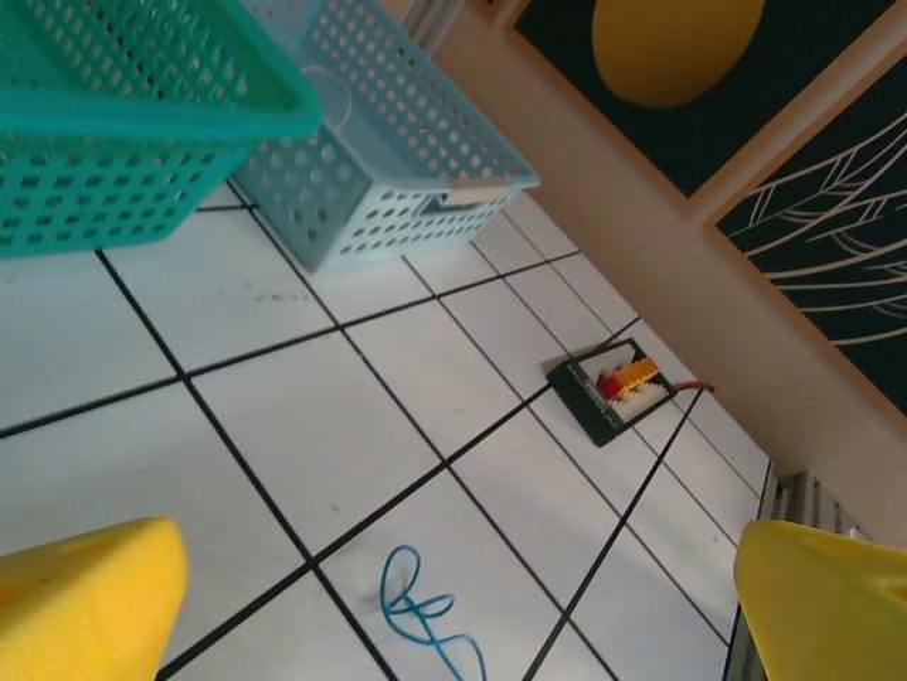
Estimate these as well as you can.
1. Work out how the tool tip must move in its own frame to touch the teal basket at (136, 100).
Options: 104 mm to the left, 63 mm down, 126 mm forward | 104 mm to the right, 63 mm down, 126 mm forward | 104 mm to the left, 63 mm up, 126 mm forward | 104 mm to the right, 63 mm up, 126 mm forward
104 mm to the left, 63 mm up, 126 mm forward
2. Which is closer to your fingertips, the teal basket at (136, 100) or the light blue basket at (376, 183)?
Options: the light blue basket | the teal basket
the teal basket
